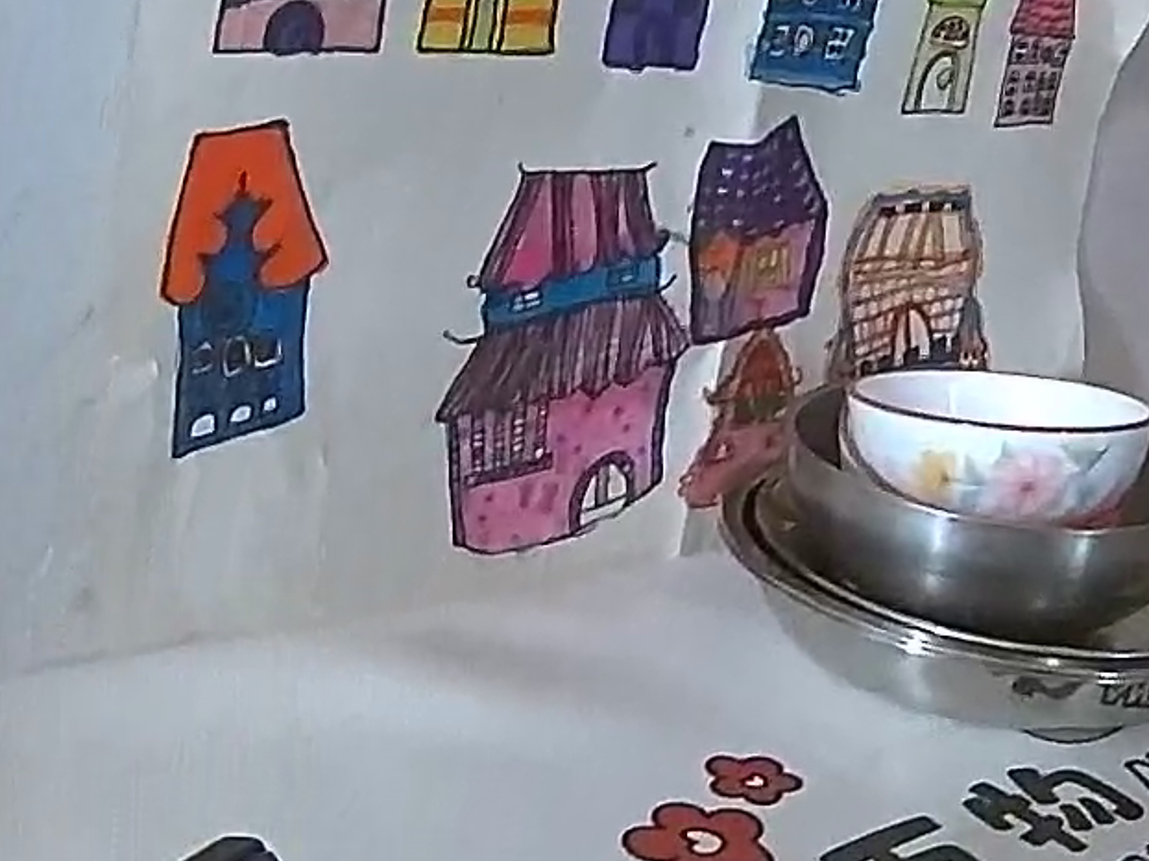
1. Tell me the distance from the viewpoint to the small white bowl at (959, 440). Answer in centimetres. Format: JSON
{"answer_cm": 35.4}
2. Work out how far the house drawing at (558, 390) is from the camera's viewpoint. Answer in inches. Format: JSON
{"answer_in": 15.4}
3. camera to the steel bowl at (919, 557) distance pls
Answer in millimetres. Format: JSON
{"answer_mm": 349}
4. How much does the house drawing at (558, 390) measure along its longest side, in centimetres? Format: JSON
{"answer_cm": 11.3}
